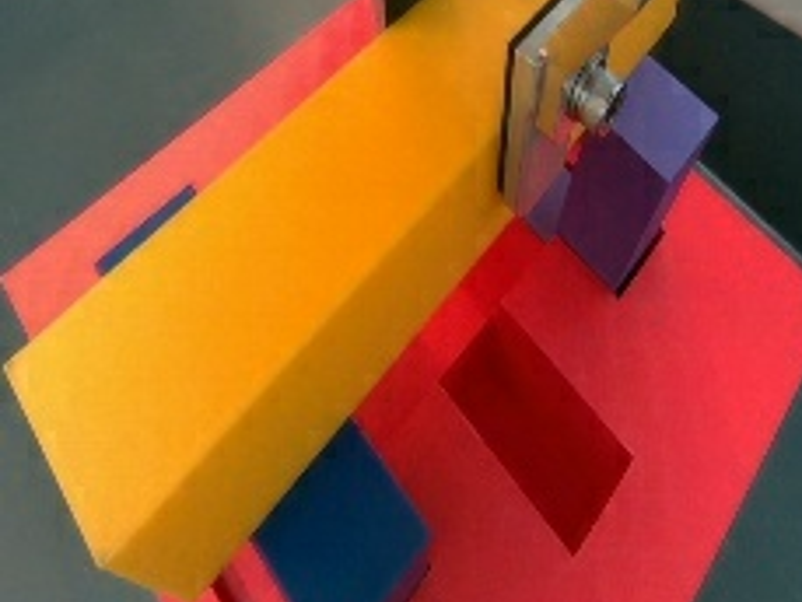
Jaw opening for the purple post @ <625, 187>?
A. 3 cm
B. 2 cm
A.
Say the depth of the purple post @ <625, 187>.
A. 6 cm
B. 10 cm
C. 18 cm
C.
